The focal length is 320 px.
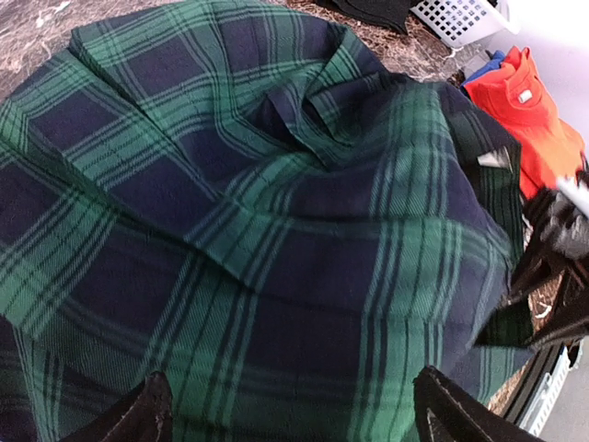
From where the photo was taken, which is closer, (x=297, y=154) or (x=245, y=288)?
(x=245, y=288)

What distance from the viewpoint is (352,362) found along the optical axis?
11.6cm

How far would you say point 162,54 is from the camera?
6.76 inches

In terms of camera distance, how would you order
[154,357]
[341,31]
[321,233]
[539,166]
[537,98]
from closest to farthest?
[154,357], [321,233], [341,31], [539,166], [537,98]

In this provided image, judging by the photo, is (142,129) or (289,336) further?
(142,129)

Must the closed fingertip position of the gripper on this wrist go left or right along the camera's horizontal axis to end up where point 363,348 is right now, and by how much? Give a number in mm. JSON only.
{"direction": "right", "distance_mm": 28}

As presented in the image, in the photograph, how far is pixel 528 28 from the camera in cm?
39.7

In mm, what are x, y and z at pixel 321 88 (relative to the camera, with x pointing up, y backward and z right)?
(100, -221, 26)

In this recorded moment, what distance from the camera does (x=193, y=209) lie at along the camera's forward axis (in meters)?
0.15

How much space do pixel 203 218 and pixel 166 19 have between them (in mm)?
146

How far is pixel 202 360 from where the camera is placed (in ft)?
0.40

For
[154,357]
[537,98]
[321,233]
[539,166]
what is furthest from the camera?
[537,98]

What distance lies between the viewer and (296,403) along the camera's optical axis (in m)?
0.11

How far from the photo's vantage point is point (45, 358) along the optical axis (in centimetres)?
10.4

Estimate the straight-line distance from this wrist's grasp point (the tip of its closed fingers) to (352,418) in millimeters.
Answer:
35

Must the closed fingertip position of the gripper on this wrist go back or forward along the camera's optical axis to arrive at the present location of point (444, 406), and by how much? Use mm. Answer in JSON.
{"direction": "back", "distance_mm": 25}

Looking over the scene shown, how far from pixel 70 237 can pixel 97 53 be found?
0.12 meters

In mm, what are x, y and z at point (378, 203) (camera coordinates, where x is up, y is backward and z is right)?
(9, -146, 44)

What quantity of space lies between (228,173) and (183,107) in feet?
0.16

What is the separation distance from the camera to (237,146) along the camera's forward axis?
19.7cm

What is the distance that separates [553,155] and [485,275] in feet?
0.96

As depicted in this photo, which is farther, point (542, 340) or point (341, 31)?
point (341, 31)

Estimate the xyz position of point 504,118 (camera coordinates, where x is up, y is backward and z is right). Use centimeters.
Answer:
(11.7, -28.3, 24.5)

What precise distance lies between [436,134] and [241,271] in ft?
0.42

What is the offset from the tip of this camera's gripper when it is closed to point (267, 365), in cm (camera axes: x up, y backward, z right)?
(-0.5, -2.9, -1.0)

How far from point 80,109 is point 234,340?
14.7 cm

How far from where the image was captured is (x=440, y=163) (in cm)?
14.9
